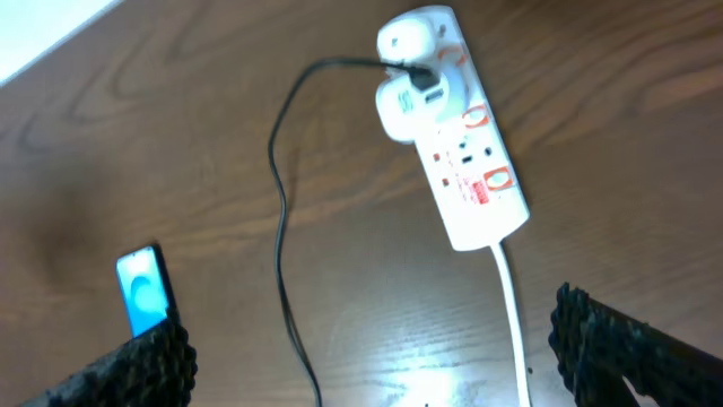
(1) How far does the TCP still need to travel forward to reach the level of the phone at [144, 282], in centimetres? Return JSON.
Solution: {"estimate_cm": 29.4}
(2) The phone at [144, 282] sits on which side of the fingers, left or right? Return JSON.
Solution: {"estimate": "left"}
